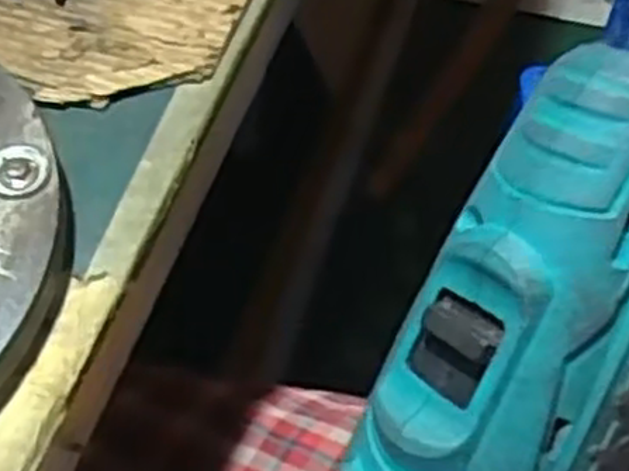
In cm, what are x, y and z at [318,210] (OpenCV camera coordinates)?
(0.4, -3.0, 117.7)

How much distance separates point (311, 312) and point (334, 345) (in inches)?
1.82

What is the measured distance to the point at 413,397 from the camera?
207 mm

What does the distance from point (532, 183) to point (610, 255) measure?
0.02 m

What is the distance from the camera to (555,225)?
0.20m

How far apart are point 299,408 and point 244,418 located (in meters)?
0.03

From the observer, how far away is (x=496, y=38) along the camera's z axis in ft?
4.80

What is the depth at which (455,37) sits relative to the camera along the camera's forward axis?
141.6 centimetres

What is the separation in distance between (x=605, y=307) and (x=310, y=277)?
3.259 ft

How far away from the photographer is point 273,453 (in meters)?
0.44

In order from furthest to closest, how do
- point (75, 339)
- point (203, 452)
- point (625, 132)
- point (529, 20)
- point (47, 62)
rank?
point (529, 20) > point (203, 452) > point (47, 62) > point (75, 339) > point (625, 132)

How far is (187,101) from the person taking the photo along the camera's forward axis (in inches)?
14.65

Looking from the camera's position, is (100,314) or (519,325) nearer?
(519,325)

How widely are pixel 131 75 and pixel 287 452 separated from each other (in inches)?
7.05

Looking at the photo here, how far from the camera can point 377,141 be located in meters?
1.24

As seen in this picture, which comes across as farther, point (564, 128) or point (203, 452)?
point (203, 452)

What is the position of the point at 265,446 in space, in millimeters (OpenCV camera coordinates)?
(-22, 91, 447)

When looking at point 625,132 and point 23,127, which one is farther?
point 23,127

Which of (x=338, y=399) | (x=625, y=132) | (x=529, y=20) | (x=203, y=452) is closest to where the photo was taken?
(x=625, y=132)

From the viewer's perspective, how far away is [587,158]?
0.20 meters

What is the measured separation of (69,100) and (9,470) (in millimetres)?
141

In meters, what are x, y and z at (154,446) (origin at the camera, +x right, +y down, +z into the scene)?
(-0.071, 0.092, 0.447)

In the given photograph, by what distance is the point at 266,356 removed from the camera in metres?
1.17
